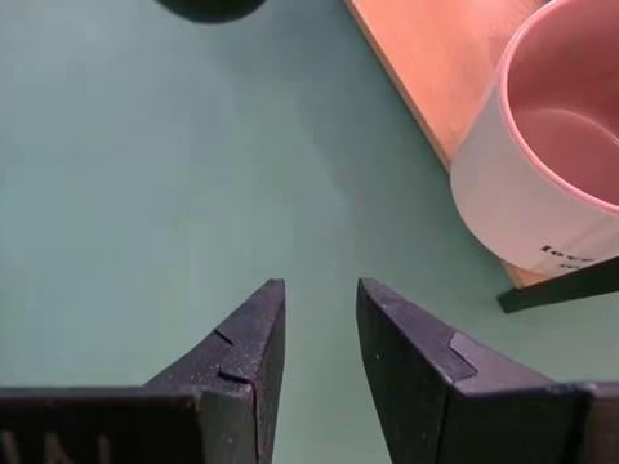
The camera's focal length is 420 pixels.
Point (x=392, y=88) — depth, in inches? 12.6 inches
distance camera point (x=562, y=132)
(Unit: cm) 22.7 centimetres
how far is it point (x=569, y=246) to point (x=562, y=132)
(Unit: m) 0.090 metres
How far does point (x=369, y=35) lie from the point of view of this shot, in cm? 28.6 centimetres
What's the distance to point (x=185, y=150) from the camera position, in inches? 12.9 inches
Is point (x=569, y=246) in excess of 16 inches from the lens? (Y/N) N
